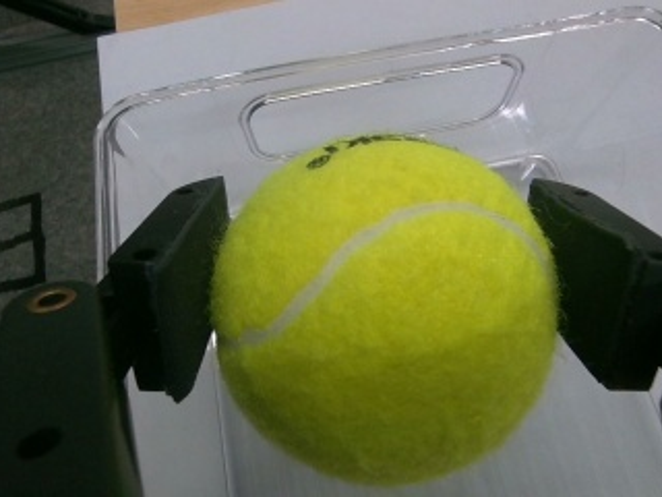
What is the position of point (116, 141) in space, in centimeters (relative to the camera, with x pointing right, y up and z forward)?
(-5.8, 2.9, 12.4)

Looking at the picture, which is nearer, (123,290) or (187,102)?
(123,290)

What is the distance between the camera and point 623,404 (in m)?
0.155

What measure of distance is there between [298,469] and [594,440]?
103 mm

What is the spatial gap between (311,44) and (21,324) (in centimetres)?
18.8

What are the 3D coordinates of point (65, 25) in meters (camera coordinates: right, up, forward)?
(-0.615, 0.515, 1.055)

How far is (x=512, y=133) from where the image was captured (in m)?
0.193

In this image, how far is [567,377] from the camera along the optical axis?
0.519ft

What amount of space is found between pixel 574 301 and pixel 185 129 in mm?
113

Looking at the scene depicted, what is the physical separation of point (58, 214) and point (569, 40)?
3.426 ft

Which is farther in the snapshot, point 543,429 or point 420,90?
point 420,90

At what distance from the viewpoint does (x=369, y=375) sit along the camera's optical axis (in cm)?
7.1

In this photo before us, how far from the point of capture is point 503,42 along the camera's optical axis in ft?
0.405

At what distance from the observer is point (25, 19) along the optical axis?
1139 millimetres

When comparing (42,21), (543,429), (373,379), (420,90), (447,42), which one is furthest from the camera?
(42,21)

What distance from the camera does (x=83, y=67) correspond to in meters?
1.082

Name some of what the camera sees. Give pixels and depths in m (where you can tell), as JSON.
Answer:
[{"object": "clear tray", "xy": [632, 125]}, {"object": "yellow tennis ball", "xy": [385, 311], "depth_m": 0.069}]

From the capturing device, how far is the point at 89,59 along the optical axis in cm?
108.9
